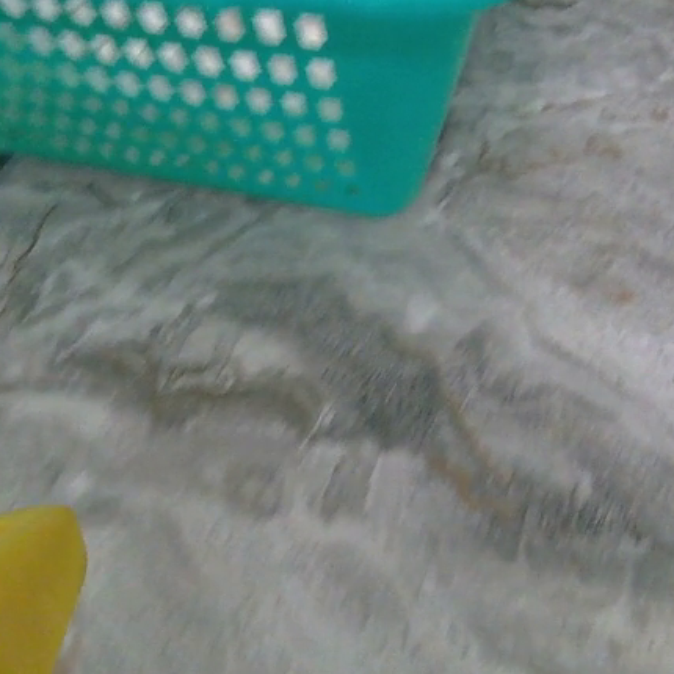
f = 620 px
Need the left-right offset of the basket at (x=226, y=76) wrt the fingertips. I need it in inches. Format: JSON Positive means right.
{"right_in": -1.7}
Give the along-axis distance from the fingertip plane to the basket at (x=226, y=76). I need it in inches. Format: JSON
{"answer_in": 4.2}
Teleop question: on the wrist feed, do I drive up or down to aim at the basket at (x=226, y=76)? Format: JSON
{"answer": "up"}
